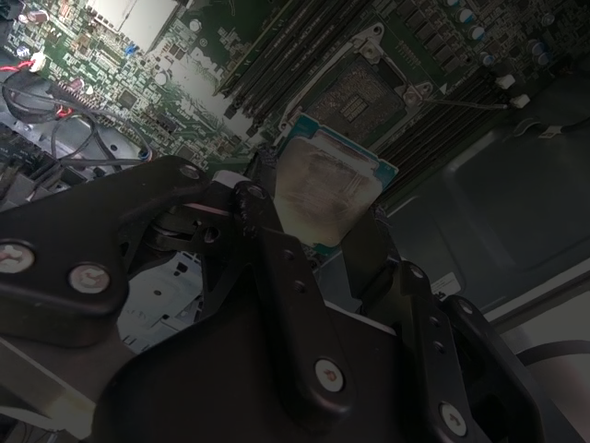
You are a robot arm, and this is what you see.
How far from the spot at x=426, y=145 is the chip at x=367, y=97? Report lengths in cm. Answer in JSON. {"answer_cm": 6.3}
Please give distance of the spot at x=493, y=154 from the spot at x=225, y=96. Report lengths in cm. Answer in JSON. {"answer_cm": 20.7}
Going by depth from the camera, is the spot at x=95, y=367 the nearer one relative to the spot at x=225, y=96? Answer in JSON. {"answer": true}
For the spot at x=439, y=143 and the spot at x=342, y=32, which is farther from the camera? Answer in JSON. {"answer": "spot at x=439, y=143"}
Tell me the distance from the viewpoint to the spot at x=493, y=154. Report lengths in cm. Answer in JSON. {"answer_cm": 27.6}
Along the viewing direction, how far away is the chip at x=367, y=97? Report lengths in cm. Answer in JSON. {"answer_cm": 27.0}
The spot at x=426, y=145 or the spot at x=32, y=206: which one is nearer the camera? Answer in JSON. {"answer": "spot at x=32, y=206"}
